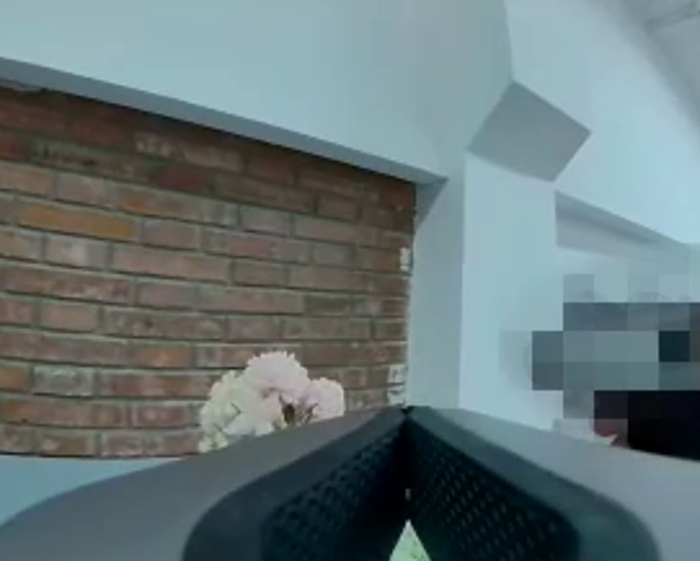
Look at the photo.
Q1. Please tell me the depth of the spot at pixel x=288, y=233 as seen from the camera.
(A) 32 cm
(B) 19 cm
(C) 88 cm
(D) 53 cm
A1. C

Q2. What's the camera's distance to the spot at pixel x=680, y=109?
(A) 222 cm
(B) 114 cm
A2. A

Q3. does the camera sit more than 100 cm from the spot at pixel x=86, y=352
(A) No
(B) Yes
A3. A

Q4. Depth of the spot at pixel x=179, y=102 from the viewer?
(A) 39 cm
(B) 63 cm
(C) 25 cm
A4. B

